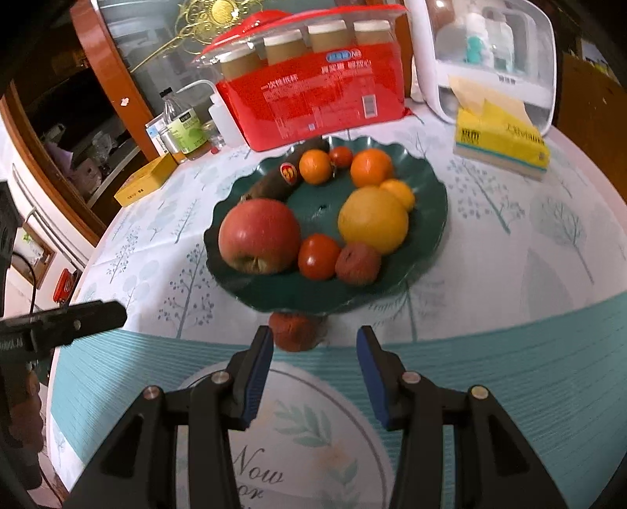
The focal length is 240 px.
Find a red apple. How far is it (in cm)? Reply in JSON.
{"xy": [259, 235], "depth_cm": 16.2}
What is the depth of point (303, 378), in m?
0.15
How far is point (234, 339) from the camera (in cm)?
18.3
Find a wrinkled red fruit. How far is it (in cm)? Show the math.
Position in the image: (357, 263)
Opposite edges: (338, 258), (379, 271)
Size in pixels = sqrt((379 - 338)^2 + (271 - 258)^2) = 43 px
Real size ≈ 2.9 cm
Depth = focal length * real size / size in pixels = 240 * 2.9 / 43 = 16.2 cm
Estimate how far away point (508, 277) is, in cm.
14.7
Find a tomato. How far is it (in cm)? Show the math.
Position in the image: (318, 257)
Opposite edges: (312, 280), (324, 234)
Size in pixels = sqrt((324 - 312)^2 + (280 - 234)^2) = 48 px
Real size ≈ 3.5 cm
Depth = focal length * real size / size in pixels = 240 * 3.5 / 48 = 17.5 cm
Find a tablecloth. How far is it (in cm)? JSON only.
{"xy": [510, 243], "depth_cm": 16.2}
